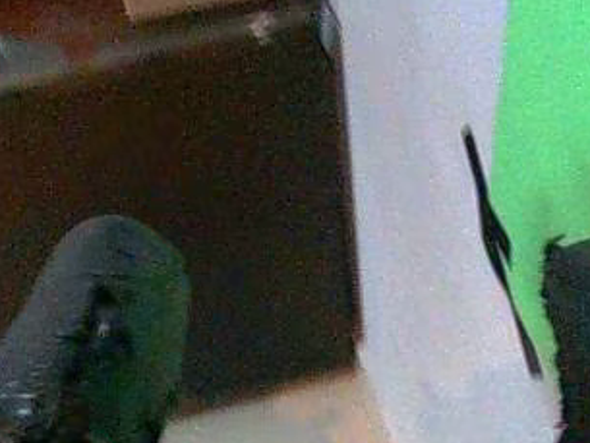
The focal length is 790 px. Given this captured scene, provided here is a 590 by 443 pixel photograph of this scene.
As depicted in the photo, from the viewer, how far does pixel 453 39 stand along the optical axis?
0.352m

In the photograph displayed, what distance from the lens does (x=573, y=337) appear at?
0.092 m

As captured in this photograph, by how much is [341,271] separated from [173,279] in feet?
2.338

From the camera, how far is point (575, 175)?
10.31 inches

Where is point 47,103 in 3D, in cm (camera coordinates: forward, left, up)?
(59.8, 18.8, 9.0)

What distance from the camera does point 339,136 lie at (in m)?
0.663

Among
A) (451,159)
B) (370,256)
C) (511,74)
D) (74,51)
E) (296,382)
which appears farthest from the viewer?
(296,382)

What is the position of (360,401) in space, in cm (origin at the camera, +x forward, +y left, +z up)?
(89.6, -7.5, -20.4)

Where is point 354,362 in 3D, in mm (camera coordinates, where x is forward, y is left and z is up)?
(893, -69, -160)

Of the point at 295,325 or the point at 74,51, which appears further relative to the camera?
the point at 295,325

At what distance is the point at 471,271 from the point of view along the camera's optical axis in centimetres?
41.2

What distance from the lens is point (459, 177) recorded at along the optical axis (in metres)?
0.392

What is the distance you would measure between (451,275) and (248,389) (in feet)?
1.599

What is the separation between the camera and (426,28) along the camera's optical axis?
387mm

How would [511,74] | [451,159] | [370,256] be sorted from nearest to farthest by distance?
1. [511,74]
2. [451,159]
3. [370,256]

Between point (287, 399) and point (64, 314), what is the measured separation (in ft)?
2.828

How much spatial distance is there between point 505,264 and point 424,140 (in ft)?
0.367

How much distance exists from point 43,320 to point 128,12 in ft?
1.879

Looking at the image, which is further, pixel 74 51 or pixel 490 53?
pixel 74 51

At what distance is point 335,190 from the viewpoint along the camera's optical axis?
71.1 cm

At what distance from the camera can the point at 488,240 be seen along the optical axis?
369 millimetres

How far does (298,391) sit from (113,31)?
47.5 centimetres

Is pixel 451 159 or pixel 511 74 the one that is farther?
pixel 451 159
